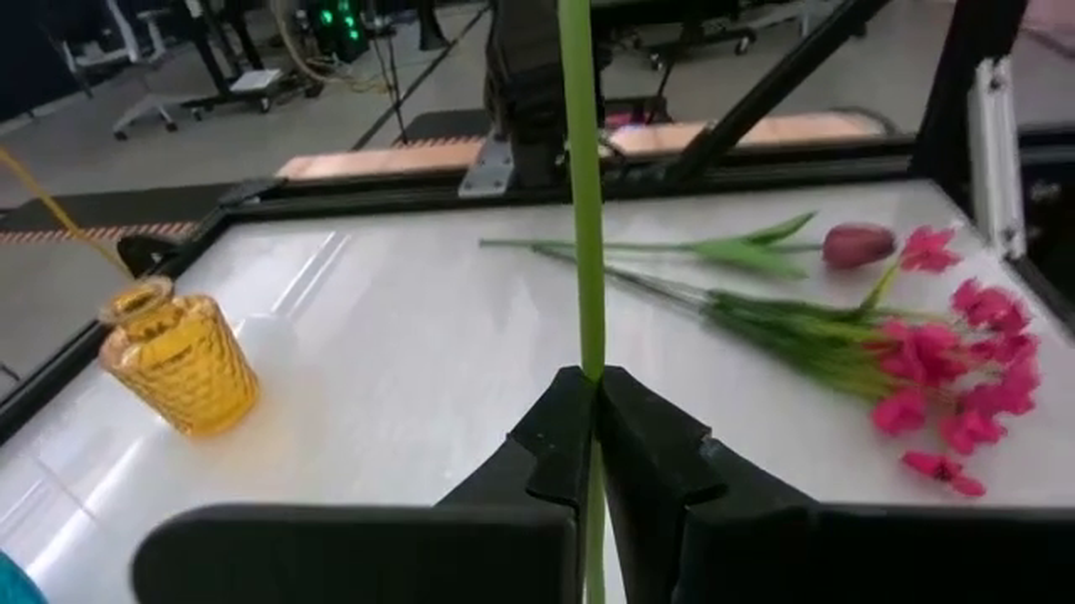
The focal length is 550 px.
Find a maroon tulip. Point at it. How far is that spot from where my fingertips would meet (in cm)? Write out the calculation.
Where the fingertips would meet: pixel (592, 402), depth ≈ 11.0 cm
Maroon tulip: pixel (860, 244), depth ≈ 39.7 cm
Ahead = object depth - fingertip depth = 39.7 - 11.0 = 28.7 cm
Right of the fingertips ≈ 22.4 cm
Down from the fingertips ≈ -6.6 cm
Distance = √(ahead² + right² + down²) = √(28.7² + 22.4² + (-6.6)²) = 37.0 cm
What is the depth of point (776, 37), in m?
3.389
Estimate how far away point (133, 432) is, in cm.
40.1
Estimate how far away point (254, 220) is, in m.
0.643
